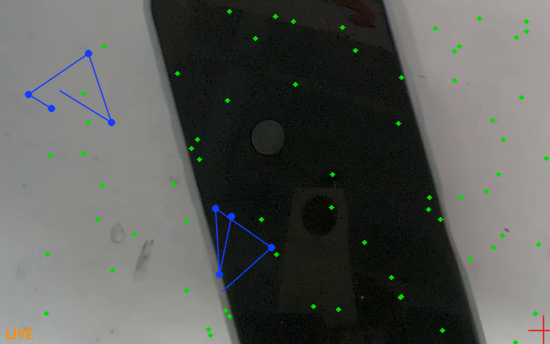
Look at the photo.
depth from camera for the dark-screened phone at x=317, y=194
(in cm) 14.0 centimeters
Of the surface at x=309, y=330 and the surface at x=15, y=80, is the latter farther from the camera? yes
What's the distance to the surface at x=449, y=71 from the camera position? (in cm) 15.1 centimeters
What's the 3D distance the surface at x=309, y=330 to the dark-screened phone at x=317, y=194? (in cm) 3.8 centimeters
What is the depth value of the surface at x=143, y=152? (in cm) 15.7 centimeters
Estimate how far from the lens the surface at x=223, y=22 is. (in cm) 14.7 centimeters
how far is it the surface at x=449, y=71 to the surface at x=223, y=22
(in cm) 7.5 centimeters
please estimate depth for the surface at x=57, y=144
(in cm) 16.0 centimeters
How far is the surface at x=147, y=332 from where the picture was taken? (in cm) 15.1 centimeters
